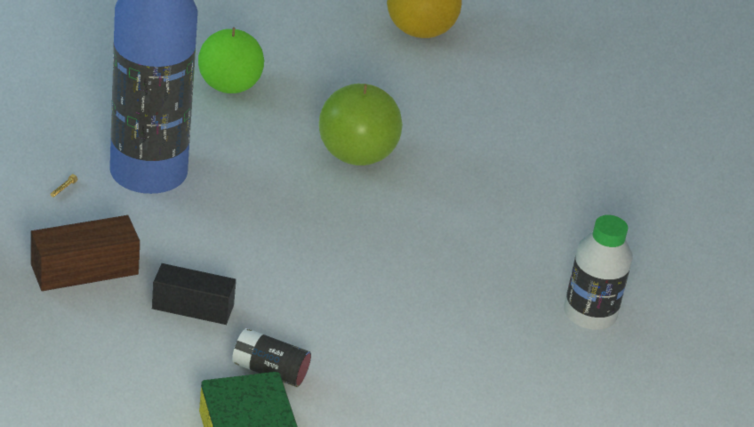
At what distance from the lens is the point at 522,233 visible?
1.90 metres

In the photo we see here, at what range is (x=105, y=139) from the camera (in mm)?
1937

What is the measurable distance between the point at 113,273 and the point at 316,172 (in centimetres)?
25.8

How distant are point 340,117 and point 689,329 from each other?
394mm

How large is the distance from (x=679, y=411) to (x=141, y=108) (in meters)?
0.56

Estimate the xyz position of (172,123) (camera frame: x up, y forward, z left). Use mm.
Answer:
(85, 1834, 193)

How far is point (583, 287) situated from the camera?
1.77 metres

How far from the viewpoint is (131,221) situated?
5.844 ft

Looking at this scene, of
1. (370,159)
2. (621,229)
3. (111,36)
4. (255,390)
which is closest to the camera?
(255,390)

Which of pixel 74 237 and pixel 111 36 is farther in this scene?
pixel 111 36

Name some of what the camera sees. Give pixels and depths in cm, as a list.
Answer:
- block (193, 294): 173.2 cm

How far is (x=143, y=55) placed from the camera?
1778 millimetres

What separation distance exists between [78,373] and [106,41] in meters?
0.50

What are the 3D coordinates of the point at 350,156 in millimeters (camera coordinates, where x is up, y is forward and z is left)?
(56, 1915, 26)

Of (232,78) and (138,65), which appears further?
(232,78)

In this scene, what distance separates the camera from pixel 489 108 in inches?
80.67

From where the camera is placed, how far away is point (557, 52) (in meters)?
2.14

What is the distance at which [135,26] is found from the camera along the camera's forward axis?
1.76 meters
